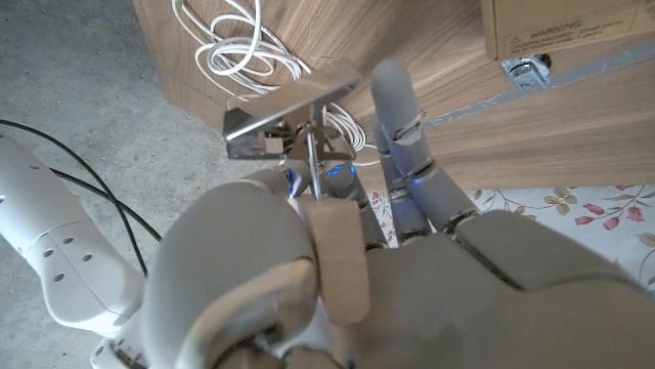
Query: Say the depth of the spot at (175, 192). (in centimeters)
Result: About 73.9 centimeters.
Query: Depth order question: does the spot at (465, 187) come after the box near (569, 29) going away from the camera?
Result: Yep
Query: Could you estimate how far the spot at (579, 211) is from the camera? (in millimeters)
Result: Somewhere near 393 millimeters.
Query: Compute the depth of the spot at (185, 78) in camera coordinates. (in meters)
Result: It's roughly 0.538 meters from the lens.
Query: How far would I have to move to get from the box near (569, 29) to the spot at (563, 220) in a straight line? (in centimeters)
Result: Close to 40.5 centimeters.
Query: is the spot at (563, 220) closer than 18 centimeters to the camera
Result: Nope
